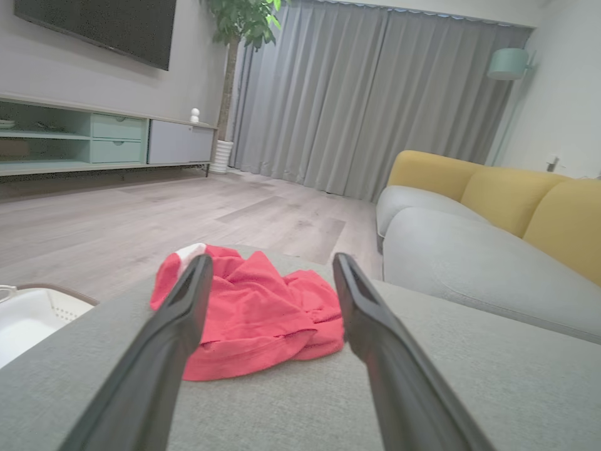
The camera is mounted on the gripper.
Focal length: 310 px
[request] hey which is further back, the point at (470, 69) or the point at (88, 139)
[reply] point at (470, 69)
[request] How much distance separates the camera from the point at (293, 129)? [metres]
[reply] 3.81
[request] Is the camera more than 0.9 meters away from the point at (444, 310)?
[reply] nope
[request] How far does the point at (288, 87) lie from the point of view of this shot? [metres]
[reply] 3.72
